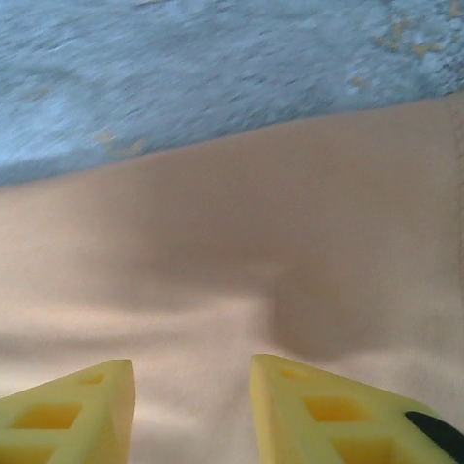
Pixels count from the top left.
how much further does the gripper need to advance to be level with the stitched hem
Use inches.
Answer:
Looks like 0.5 in.
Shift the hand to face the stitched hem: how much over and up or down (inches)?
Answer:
Just 2.3 in to the right and 2.2 in up.
